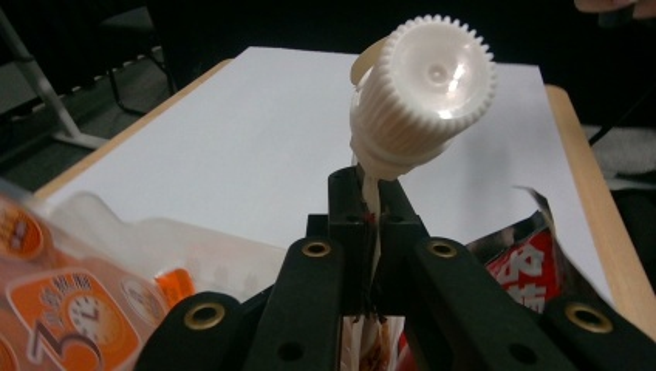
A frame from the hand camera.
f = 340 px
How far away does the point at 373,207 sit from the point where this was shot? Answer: Its depth is about 9.1 centimeters.
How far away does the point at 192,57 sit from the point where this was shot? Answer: Its depth is about 144.5 centimeters.
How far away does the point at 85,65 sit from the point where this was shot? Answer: Its depth is about 201.7 centimeters.
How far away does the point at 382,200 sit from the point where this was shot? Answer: Its depth is about 9.4 centimeters.
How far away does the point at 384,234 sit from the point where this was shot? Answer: Its depth is about 8.1 centimeters.
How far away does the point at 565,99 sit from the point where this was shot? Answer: Its depth is about 48.7 centimeters.
